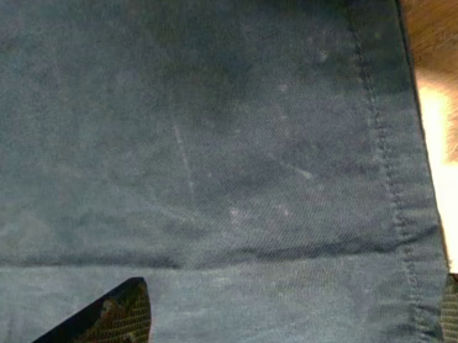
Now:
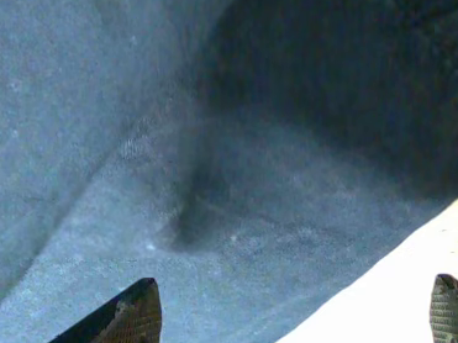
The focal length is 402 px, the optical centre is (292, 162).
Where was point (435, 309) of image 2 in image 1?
on the gripper
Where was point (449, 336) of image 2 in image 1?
on the gripper
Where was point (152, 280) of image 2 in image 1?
on the gripper
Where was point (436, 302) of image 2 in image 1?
on the gripper
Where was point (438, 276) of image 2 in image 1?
on the gripper
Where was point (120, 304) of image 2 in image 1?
on the gripper
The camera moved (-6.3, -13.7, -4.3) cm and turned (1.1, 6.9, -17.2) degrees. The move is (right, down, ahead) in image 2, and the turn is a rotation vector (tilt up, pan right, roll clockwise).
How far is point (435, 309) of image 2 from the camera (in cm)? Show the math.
Same point in image 1: it moves with the camera, so can't triangulate
Depth by eye ~ 9.4 cm
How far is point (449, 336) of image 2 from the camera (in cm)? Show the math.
Same point in image 1: it moves with the camera, so can't triangulate
Depth by eye ~ 8.4 cm
